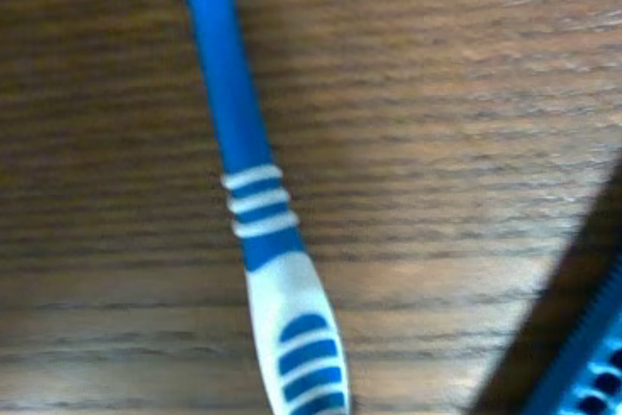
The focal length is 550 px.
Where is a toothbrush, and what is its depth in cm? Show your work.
Position in the image: (299, 341)
Opposite edges: (248, 286), (315, 273)
Span in pixels = √((315 − 248)² + (286 − 273)²) = 68 px
Actual span ≈ 1.1 cm
Depth = focal length × actual span ÷ span in pixels = 550 × 1.1 ÷ 68 = 8.9 cm
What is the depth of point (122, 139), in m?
0.087
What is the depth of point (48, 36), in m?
0.083
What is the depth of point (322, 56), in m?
0.081
